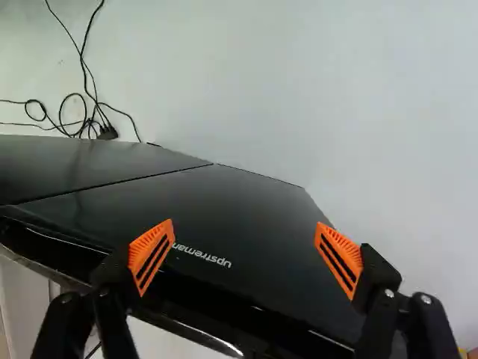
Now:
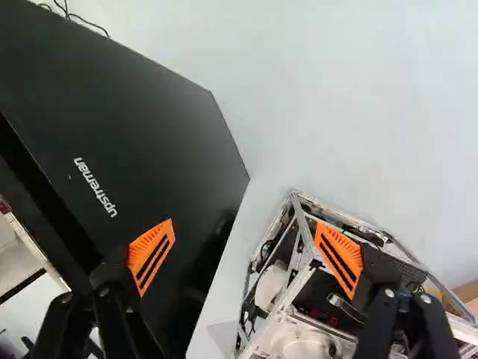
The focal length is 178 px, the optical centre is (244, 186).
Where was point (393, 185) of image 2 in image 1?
[399, 243]
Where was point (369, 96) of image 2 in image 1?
[363, 165]
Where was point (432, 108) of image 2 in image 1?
[425, 172]
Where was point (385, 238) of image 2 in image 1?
hidden
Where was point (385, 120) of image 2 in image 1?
[381, 184]
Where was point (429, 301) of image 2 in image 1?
on the gripper
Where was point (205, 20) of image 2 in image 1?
[214, 109]
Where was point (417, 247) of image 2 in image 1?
hidden
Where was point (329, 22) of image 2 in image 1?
[320, 107]
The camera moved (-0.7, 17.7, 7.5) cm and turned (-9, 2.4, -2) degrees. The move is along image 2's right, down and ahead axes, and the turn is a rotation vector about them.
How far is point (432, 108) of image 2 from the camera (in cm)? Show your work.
Match in image 1: (425, 172)
Lens distortion: too large to triangulate
Estimated depth ~ 73.5 cm
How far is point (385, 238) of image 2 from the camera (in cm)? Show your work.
Match in image 1: hidden, so can't triangulate
Estimated depth ~ 81.8 cm
